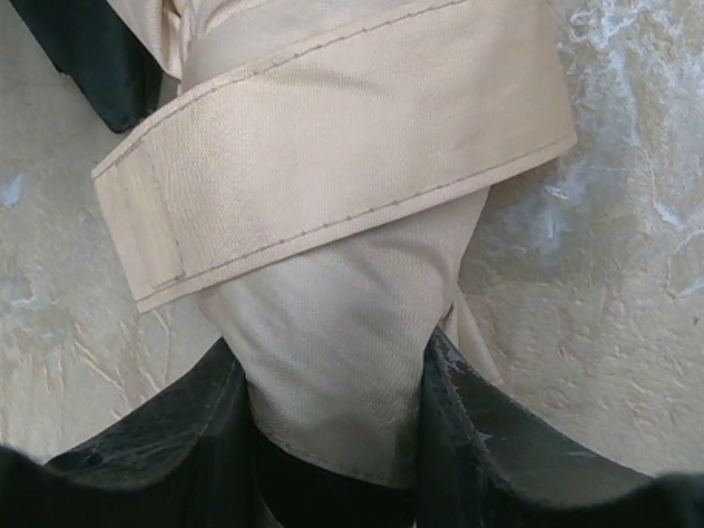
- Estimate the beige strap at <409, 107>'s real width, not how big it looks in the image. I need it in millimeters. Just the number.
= 29
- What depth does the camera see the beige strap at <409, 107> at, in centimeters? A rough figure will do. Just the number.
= 10
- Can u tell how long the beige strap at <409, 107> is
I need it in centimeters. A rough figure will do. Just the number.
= 8
